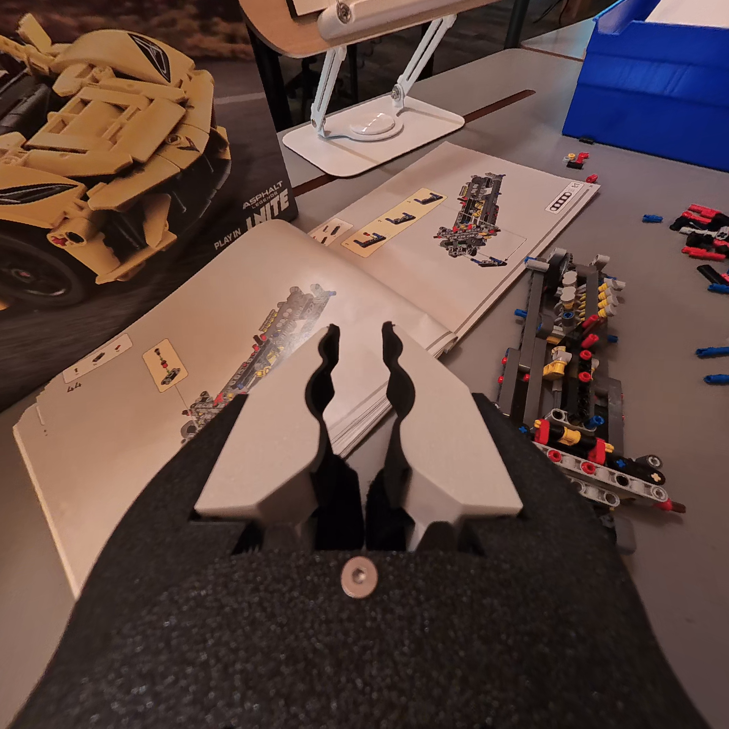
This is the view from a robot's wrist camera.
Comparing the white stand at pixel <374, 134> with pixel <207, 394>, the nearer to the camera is pixel <207, 394>.
